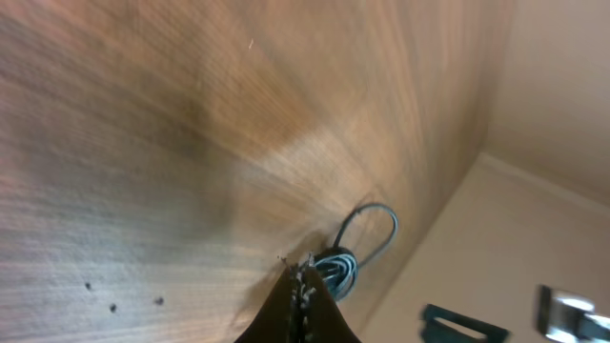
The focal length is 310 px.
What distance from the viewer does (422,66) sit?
31.3 cm

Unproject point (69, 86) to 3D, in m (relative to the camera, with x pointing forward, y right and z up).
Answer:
(0.105, -0.081, 0.030)

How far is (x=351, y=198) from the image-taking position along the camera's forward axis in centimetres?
34.2

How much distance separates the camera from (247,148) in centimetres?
18.4

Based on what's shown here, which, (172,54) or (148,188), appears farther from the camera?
(148,188)

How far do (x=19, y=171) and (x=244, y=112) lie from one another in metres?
0.097

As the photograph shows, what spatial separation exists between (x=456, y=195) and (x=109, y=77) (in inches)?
37.83

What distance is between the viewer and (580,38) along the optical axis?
16.94 inches

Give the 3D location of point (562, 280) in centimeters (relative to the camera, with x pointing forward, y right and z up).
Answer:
(75.4, 63.4, -26.7)

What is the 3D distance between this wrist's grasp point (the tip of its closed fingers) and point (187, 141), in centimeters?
9.3

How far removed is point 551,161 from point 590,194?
0.152 metres

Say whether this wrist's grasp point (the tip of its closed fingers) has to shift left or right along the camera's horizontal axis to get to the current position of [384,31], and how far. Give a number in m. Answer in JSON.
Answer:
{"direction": "right", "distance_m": 0.060}

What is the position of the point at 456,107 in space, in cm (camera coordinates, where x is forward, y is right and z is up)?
(48.0, 23.4, 10.2)

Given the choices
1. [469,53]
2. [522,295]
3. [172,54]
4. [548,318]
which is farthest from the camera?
[522,295]

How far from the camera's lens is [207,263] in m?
0.209

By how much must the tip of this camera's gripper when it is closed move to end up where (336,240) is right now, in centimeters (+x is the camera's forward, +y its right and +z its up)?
(27.6, 3.8, -4.8)

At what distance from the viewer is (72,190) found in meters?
0.122

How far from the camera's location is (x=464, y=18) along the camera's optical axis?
0.335 metres

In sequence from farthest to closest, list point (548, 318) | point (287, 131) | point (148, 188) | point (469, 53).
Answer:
point (469, 53), point (548, 318), point (287, 131), point (148, 188)

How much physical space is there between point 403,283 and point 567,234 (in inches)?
17.00

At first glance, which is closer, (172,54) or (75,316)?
(172,54)

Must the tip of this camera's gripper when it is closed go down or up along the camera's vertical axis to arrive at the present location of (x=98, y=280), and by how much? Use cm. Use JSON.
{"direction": "down", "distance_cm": 2.0}

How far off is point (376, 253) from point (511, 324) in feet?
1.640

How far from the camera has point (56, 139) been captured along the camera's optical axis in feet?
0.360

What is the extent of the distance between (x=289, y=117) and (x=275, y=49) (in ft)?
0.154

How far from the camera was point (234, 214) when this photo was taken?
205mm
